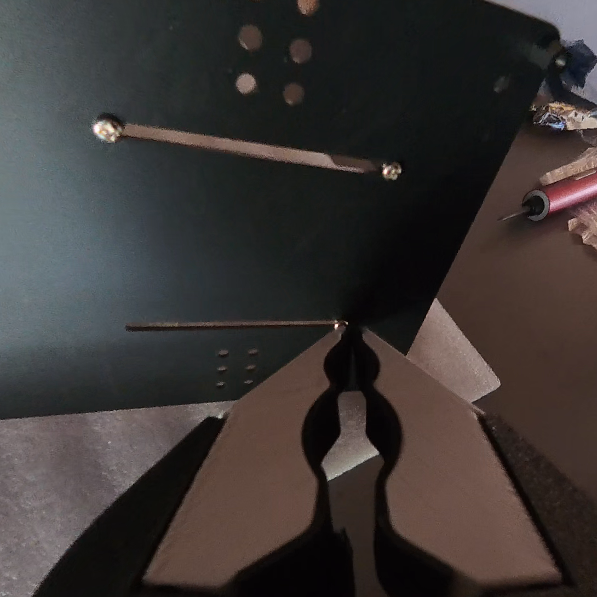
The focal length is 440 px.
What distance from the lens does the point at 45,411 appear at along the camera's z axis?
15.5cm

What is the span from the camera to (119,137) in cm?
10.9

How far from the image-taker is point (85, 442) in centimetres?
15.8

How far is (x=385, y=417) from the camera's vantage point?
9.8cm

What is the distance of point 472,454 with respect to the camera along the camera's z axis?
7.7 cm

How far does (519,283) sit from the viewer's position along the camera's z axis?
0.25 m

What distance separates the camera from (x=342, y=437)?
17.0 cm

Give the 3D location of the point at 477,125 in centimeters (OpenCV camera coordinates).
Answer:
(4.9, -4.5, 12.3)

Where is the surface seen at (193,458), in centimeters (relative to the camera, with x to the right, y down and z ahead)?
(-2.0, 3.1, 8.4)

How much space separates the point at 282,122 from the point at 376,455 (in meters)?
0.12

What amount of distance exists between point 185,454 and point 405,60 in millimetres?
100

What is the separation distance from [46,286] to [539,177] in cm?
32.4

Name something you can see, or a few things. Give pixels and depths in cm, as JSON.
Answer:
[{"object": "black metal plate", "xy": [73, 166], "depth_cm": 11.1}]

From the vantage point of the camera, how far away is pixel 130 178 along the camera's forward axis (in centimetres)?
11.5

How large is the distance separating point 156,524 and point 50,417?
111 millimetres
